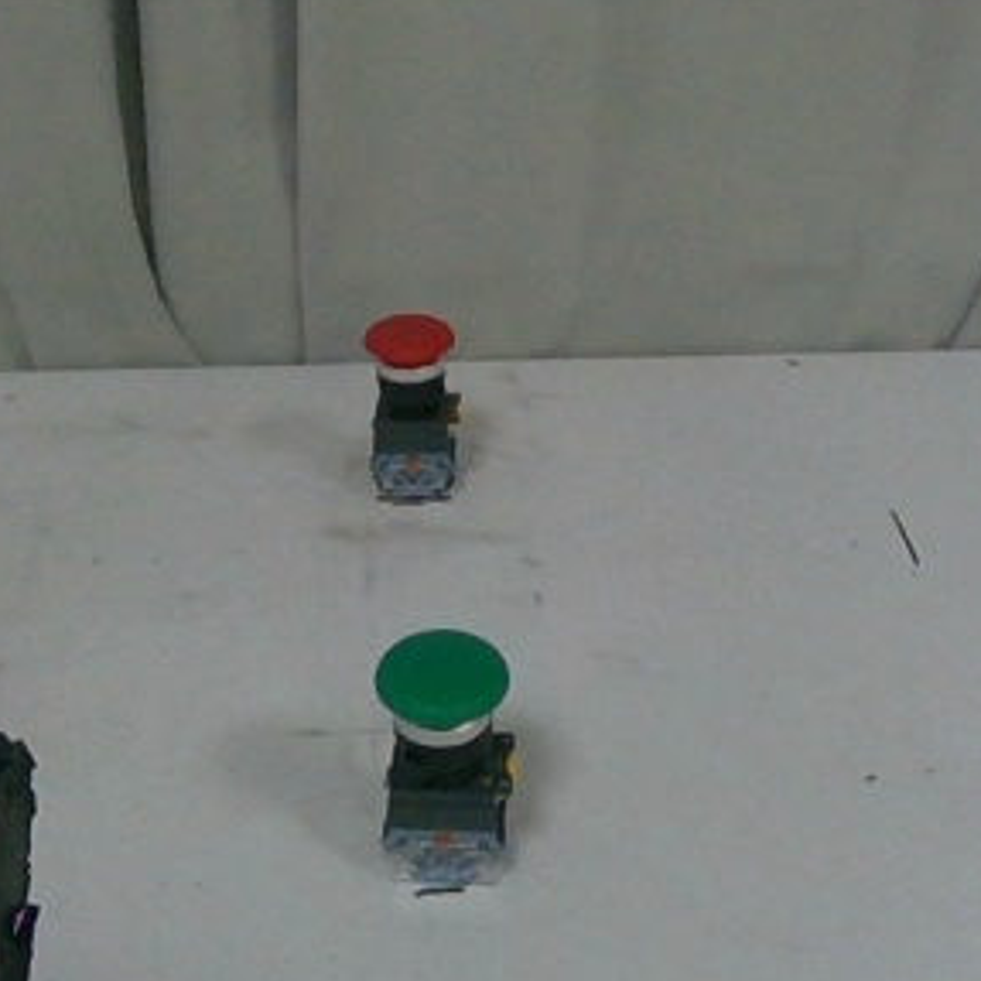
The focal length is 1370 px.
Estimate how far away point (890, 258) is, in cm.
66.1
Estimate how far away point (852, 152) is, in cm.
62.3
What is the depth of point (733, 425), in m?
0.642
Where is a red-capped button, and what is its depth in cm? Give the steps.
Pixel: (401, 340)
Endpoints: (367, 341), (452, 341)
Apparent size = 452 - 367 = 85 px
Real size ~ 3.6 cm
Distance = focal length * real size / apparent size = 1370 * 3.6 / 85 = 58.0 cm
